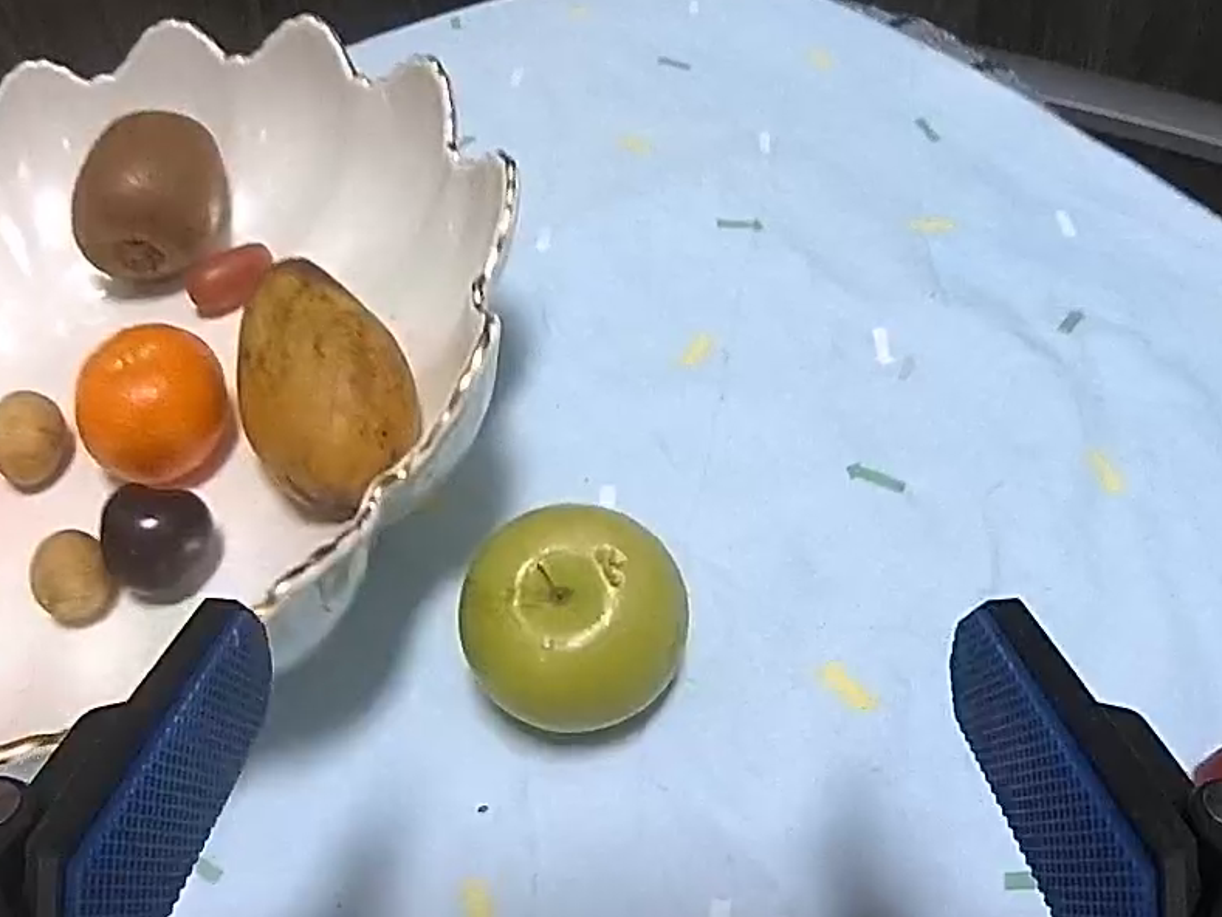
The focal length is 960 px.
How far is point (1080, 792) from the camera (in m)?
0.076
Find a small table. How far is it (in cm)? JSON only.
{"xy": [933, 305], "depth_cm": 28.3}
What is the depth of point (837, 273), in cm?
29.8
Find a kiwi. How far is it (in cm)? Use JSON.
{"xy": [151, 197], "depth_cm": 28.1}
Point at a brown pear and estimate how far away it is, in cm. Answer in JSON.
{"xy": [324, 386], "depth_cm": 20.9}
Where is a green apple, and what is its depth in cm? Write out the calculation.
Position in the image: (572, 615)
Endpoints: (457, 620), (689, 620)
Size in pixels = 689 - 457 = 232 px
Actual size ≈ 4.7 cm
Distance from the camera = focal length · actual size / size in pixels = 960 · 4.7 / 232 = 19.4 cm
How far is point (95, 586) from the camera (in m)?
0.207
